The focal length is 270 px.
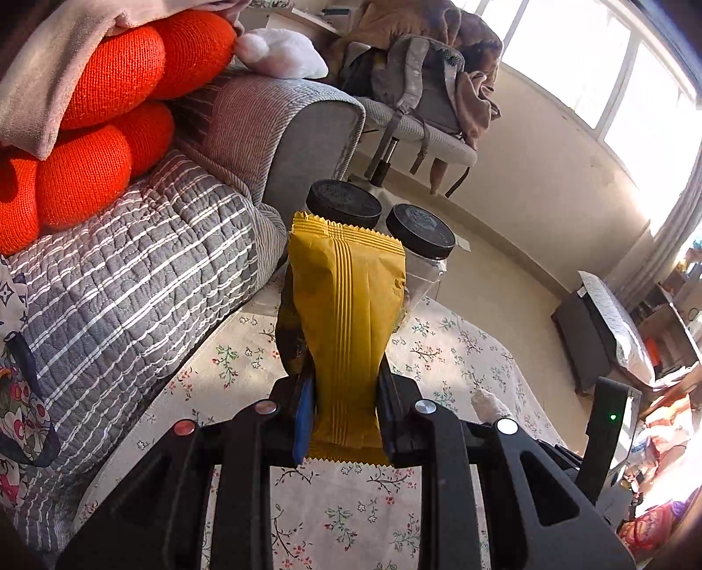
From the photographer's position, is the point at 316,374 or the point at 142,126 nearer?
the point at 316,374

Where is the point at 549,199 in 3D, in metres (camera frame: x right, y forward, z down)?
(1.250, 1.244, -0.561)

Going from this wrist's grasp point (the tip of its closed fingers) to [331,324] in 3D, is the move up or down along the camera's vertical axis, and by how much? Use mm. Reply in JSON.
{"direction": "up", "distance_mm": 23}

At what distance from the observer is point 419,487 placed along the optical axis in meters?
0.242

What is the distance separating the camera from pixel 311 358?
101mm

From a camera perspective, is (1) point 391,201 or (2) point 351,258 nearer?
(2) point 351,258

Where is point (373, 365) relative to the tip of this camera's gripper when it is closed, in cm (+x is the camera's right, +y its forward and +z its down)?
(1.0, -3.3, -0.7)

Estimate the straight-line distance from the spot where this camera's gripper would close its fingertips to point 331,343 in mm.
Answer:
38

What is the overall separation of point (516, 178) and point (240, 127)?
162.8 cm

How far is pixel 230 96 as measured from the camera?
231 millimetres

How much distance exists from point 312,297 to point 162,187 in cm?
26.0

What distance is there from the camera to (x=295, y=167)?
0.308m

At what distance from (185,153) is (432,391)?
462mm

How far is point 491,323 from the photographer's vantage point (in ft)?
3.179

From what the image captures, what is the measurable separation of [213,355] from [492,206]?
170.8 cm

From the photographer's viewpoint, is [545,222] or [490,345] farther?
[545,222]

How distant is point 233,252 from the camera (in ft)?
0.887

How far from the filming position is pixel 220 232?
0.255 meters

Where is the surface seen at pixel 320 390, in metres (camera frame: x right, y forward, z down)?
(-0.010, 0.097, 0.037)

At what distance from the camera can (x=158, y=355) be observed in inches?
8.14

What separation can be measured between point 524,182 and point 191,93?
1696mm

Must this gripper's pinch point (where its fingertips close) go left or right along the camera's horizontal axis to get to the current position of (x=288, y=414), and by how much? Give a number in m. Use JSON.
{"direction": "left", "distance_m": 0.018}

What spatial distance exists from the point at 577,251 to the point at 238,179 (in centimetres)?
196.8

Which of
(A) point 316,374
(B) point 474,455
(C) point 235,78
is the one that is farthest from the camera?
(C) point 235,78

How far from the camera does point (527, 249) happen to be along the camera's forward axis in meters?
1.492

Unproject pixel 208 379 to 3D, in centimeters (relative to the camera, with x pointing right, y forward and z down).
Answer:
(-14.9, 25.5, 9.7)

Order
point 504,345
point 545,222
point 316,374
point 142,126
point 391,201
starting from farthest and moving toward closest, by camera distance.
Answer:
point 545,222 > point 391,201 > point 504,345 > point 142,126 > point 316,374
